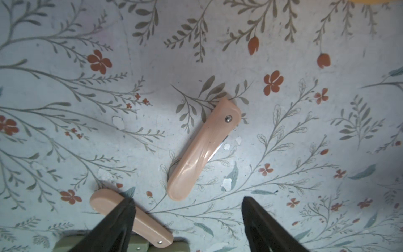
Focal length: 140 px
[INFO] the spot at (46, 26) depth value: 8.9 cm
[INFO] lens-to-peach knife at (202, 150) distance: 12.0 cm
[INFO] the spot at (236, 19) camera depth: 9.2 cm
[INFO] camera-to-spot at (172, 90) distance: 10.7 cm
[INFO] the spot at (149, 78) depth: 10.3 cm
